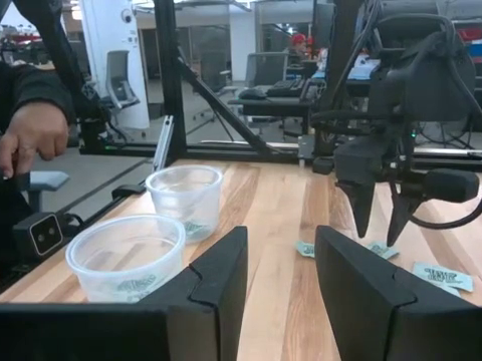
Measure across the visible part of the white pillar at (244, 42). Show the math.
Physical size ≈ 32.4 cm
Edges: (230, 42), (256, 42)
Size in pixels = 256 - 230 = 26 px
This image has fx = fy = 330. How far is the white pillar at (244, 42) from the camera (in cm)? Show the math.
Distance = focal length · physical size / size in pixels = 330 · 32.4 / 26 = 411.2 cm
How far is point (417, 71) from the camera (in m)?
0.284
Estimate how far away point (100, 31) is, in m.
3.554
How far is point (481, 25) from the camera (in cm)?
357.7
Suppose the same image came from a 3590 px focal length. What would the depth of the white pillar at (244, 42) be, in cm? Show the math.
Distance = focal length · physical size / size in pixels = 3590 · 32.4 / 26 = 4473.7 cm
